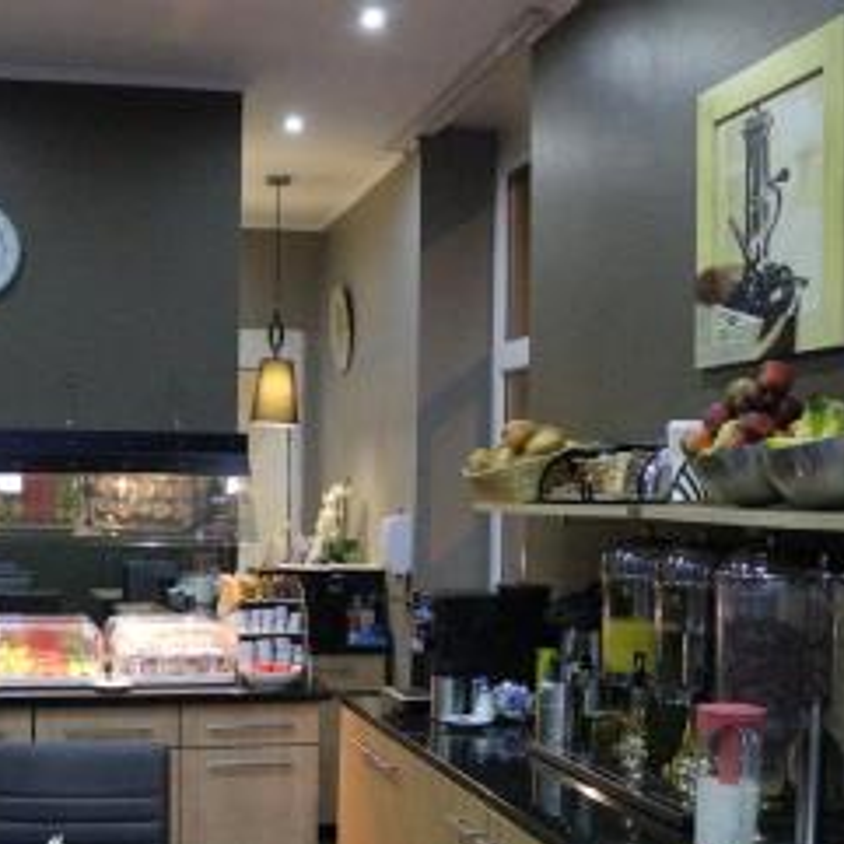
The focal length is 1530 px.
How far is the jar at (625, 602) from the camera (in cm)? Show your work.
Endpoints: (630, 543), (626, 675)
Physical size ≈ 30.8 cm
Apparent size = √((630 − 626)² + (675 − 543)²) = 132 px
Distance = focal length × physical size ÷ apparent size = 1530 × 30.8 ÷ 132 = 357.0 cm
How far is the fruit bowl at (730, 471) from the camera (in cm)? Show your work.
Endpoints: (691, 461), (779, 500)
Physical size ≈ 17.9 cm
Apparent size = √((779 − 691)² + (500 − 461)²) = 96 px
Distance = focal length × physical size ÷ apparent size = 1530 × 17.9 ÷ 96 = 285.3 cm
